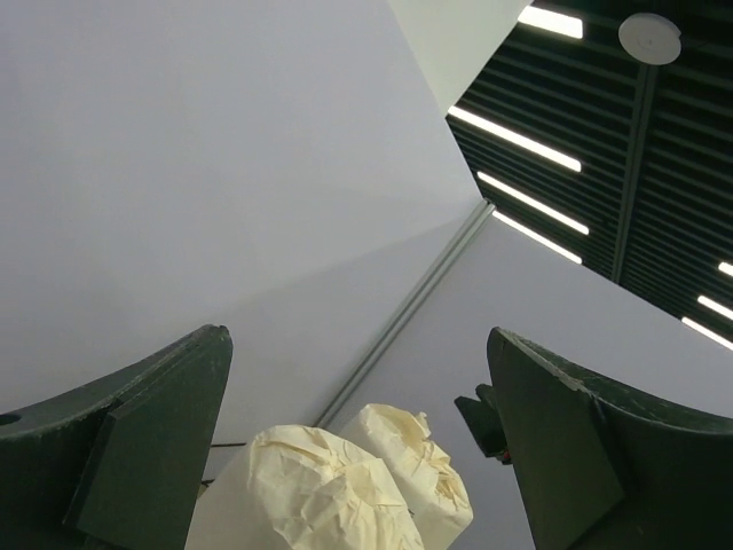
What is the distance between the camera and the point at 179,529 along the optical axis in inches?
4.27

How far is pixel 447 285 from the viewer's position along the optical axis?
40.63 inches

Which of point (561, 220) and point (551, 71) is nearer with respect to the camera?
point (551, 71)

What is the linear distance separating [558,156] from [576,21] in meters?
1.069

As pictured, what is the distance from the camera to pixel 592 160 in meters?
2.824

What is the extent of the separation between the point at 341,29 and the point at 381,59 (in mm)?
86

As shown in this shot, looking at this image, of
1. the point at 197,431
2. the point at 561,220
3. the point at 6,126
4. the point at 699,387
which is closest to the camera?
the point at 197,431

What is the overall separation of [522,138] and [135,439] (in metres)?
3.468

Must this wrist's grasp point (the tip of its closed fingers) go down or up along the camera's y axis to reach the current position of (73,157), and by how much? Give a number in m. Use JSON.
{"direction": "up", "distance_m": 0.128}

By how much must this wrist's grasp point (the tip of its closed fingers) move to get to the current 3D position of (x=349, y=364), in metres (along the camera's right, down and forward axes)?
(-0.037, 0.178, 0.867)

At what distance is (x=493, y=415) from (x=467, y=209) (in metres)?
0.561

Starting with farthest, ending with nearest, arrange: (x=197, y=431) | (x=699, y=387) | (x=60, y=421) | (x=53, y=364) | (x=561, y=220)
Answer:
(x=561, y=220) > (x=699, y=387) > (x=53, y=364) > (x=197, y=431) > (x=60, y=421)

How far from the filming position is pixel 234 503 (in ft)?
0.673

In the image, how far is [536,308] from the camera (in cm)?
94.6

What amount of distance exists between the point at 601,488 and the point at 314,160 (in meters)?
0.589

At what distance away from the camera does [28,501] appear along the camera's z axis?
0.199 ft

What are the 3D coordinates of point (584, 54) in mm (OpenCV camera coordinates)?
(1106, -1139, 2271)

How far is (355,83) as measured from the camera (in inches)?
23.38

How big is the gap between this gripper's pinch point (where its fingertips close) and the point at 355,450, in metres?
0.139

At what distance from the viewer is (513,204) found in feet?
13.266

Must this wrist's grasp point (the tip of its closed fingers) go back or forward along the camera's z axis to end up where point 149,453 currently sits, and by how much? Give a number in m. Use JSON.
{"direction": "back", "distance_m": 0.056}

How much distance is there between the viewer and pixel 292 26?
0.488 m

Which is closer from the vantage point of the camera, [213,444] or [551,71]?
[213,444]

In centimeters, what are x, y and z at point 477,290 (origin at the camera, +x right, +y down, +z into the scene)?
(24.3, 2.8, 100.4)

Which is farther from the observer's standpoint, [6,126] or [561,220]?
[561,220]

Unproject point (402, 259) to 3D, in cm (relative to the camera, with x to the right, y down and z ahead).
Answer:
(7.2, -3.8, 93.6)

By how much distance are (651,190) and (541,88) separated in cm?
89.9
